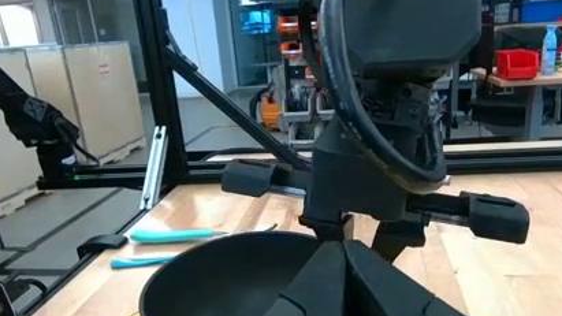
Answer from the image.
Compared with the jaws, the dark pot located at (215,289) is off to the left.
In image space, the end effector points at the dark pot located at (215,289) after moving down.
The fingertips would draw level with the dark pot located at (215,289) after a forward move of 20.0cm.
